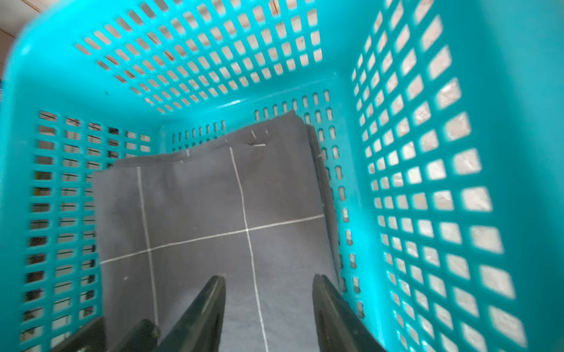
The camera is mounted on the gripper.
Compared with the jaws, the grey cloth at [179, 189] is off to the left.
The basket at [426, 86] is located 4.3 inches from the end effector's fingertips.
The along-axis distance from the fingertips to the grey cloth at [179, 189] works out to 3.4 inches.
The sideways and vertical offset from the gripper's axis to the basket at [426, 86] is 2.6 inches right and 3.2 inches up.
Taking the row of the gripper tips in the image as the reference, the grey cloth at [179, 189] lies above it.
